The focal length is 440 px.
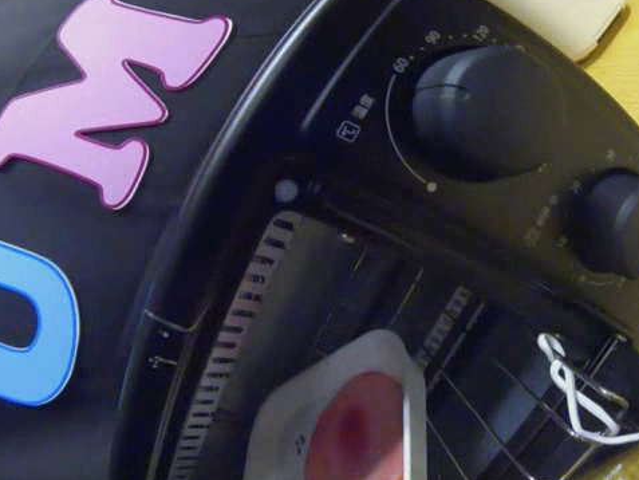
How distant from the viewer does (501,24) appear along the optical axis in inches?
3.68

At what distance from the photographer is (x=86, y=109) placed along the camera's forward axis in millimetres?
604

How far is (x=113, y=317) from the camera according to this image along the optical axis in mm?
657

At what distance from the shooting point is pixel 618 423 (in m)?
0.120

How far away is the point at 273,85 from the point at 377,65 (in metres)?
0.023

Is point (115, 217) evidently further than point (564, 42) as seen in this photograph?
Yes

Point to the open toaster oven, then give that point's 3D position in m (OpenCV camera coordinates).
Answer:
(348, 180), at (0.006, -0.015, 0.098)

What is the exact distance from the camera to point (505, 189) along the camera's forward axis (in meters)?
0.106

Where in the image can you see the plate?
(295, 461)

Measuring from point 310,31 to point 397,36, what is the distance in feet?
0.064

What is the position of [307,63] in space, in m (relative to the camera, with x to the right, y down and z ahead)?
(-0.005, -0.045, 0.090)

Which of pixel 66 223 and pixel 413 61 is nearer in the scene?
pixel 413 61

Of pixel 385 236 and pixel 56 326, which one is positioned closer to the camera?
pixel 385 236

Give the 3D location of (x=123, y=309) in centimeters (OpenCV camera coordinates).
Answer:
(-32.2, 10.9, 65.9)

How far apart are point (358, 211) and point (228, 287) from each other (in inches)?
1.44

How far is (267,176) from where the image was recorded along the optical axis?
95mm

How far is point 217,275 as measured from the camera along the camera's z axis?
0.325 feet

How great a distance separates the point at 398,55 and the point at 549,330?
11.1 cm

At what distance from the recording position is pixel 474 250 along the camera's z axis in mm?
111
